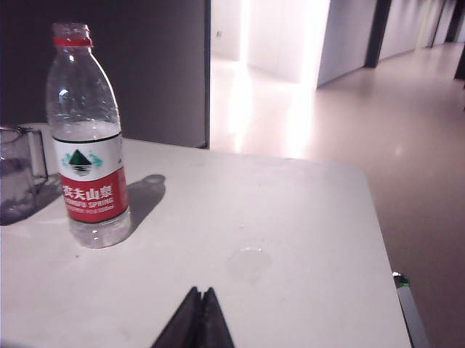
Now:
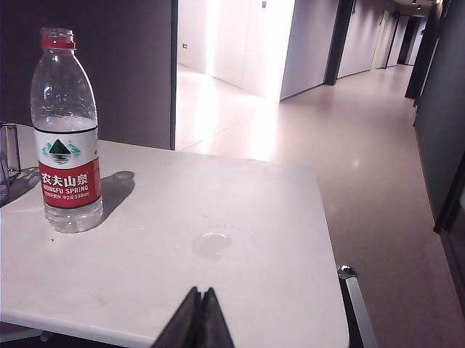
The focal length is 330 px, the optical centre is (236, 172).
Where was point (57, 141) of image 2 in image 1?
[76, 151]
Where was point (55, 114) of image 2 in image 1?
[73, 122]
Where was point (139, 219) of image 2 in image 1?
[169, 230]
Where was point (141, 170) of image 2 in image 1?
[172, 173]
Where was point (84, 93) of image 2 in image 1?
[104, 96]
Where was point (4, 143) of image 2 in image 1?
[27, 150]
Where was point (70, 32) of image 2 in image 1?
[85, 26]
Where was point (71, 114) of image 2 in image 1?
[90, 120]
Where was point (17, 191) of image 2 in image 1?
[45, 199]
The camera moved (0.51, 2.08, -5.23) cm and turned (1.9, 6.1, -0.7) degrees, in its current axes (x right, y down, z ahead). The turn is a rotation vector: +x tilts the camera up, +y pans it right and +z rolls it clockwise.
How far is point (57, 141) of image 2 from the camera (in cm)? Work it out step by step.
Match in image 1: (76, 151)
Lens distortion: small
With the camera's turn undone = (76, 151) rotated by (-1.9, -6.1, 0.7) degrees = (31, 159)
Shift in x = 31 − 57 = -26 px
Pixels from centre = 31 − 236 = -205 px
Depth = (focal length × move right − pixels from centre × move ahead) / shift = (330 × 0.51 − (-205) × (-5.23)) / (-26) = (168.3 − 1072.15) / (-26) = -903.85 / (-26) = 34.8 cm
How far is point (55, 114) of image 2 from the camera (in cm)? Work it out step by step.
Match in image 1: (73, 122)
Lens distortion: small
With the camera's turn undone = (73, 122) rotated by (-1.9, -6.1, 0.7) degrees = (28, 128)
Shift in x = 28 − 55 = -27 px
Pixels from centre = 28 − 236 = -208 px
Depth = (focal length × move right − pixels from centre × move ahead) / shift = (330 × 0.51 − (-208) × (-5.23)) / (-27) = (168.3 − 1087.84) / (-27) = -919.54 / (-27) = 34.1 cm
